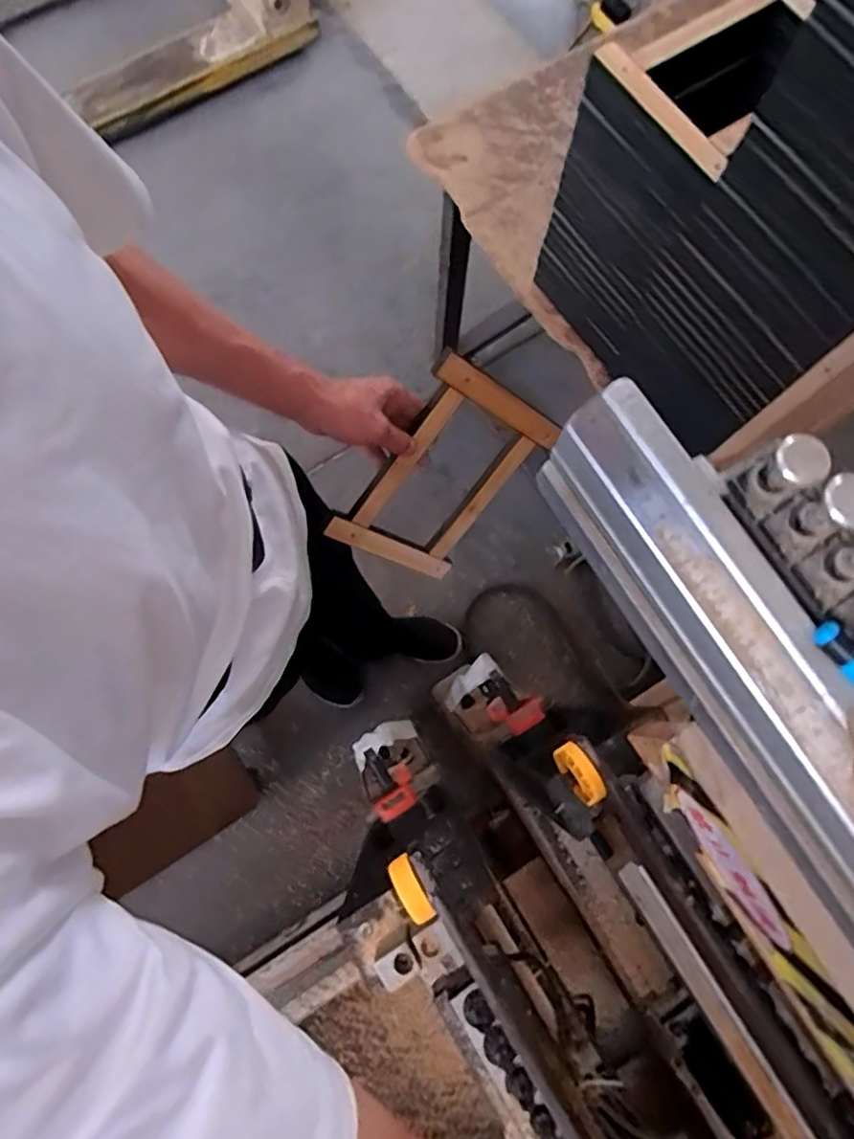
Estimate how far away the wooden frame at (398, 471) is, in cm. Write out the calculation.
Endpoints: (506, 387), (388, 561)
Real size ≈ 24.0 cm
Size in pixels = √((506 − 388)² + (561 − 387)²) = 210 px
Focal length ≈ 610 px
Depth = focal length × real size ÷ size in pixels = 610 × 24.0 ÷ 210 = 69.7 cm
